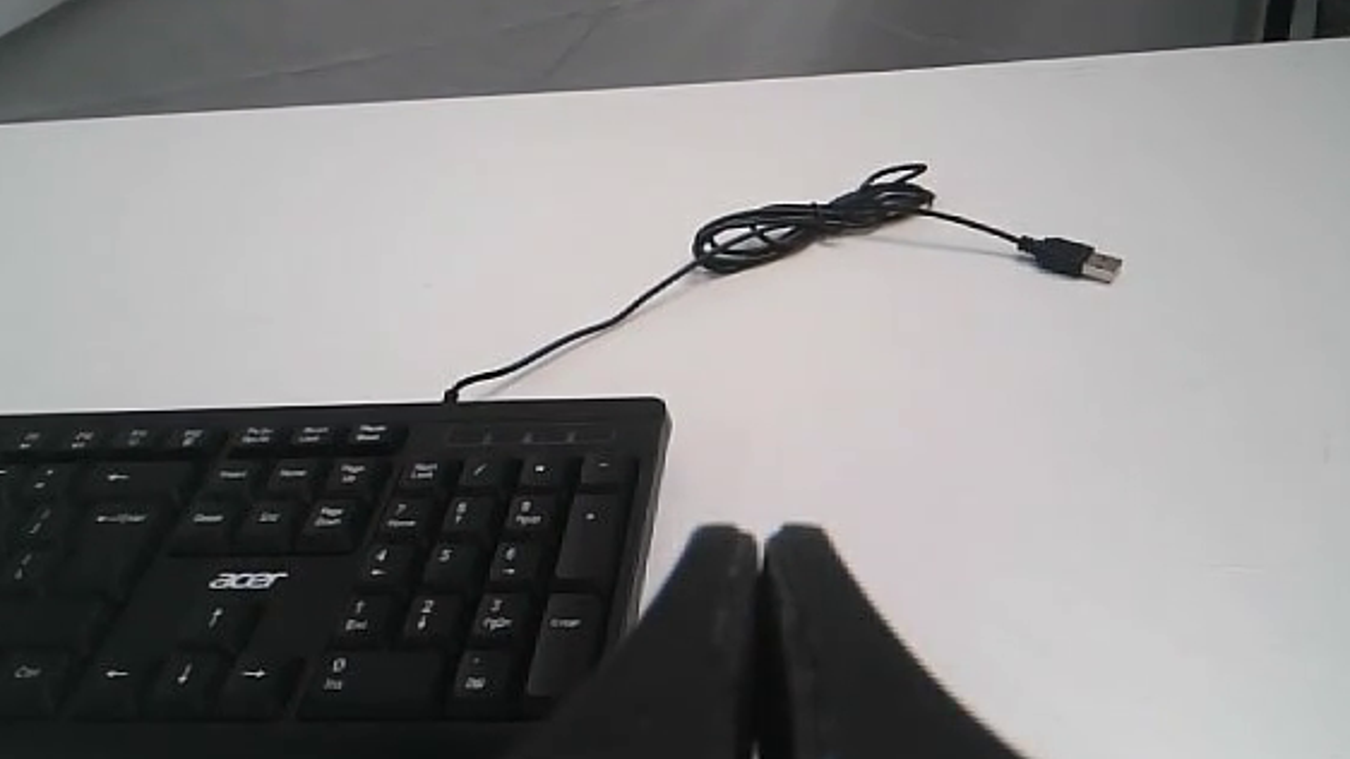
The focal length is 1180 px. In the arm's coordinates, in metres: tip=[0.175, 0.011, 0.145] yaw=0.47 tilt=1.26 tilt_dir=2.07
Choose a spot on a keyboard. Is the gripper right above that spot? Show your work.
Keyboard: at (315, 558)
Going straight down, the gripper lands: below the image
Error right in the image: about -0.139 m
Error up in the image: about 0.163 m
Image right, in the arm's axes = (cos(yaw), sin(yaw)) = (cos(0.47), sin(0.47)) = (0.892, 0.453)
Image up, in the arm's axes = (-sin(yaw), cos(yaw)) = (-0.453, 0.892)
Move = error right * image right + error up * image up = -0.139 * (0.892, 0.453) + 0.163 * (-0.453, 0.892) = (-0.198, 0.082) m
Target = tip + move = (0.175, 0.011) + (-0.198, 0.082) = (-0.023, 0.093) m
Distance to move = sqrt((-0.198)^2 + 0.082^2) = 0.214 m
Lined up (within 0.02 m)? 0.214 >= 0.02, so no
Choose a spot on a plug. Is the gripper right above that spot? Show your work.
Plug: at (1084, 260)
Going straight down, the gripper lands: below the image
Error right in the image: about 0.123 m
Error up in the image: about 0.321 m
Image right, in the arm's axes = (cos(yaw), sin(yaw)) = (cos(0.47), sin(0.47)) = (0.892, 0.453)
Image up, in the arm's axes = (-sin(yaw), cos(yaw)) = (-0.453, 0.892)
Move = error right * image right + error up * image up = 0.123 * (0.892, 0.453) + 0.321 * (-0.453, 0.892) = (-0.036, 0.342) m
Target = tip + move = (0.175, 0.011) + (-0.036, 0.342) = (0.139, 0.353) m
Distance to move = sqrt((-0.036)^2 + 0.342^2) = 0.344 m
Lined up (within 0.02 m)? 0.344 >= 0.02, so no
